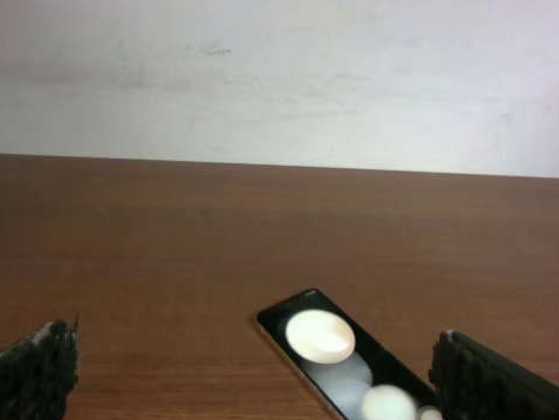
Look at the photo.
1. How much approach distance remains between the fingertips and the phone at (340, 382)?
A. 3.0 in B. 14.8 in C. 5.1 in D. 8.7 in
C.
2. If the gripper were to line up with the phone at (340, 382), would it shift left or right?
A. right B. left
A.
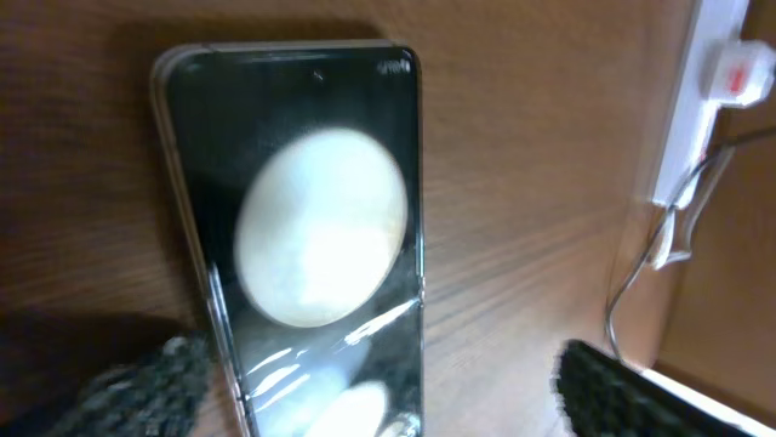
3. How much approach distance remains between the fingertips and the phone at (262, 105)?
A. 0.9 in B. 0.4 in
B.
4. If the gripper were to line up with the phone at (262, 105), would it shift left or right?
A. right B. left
B.
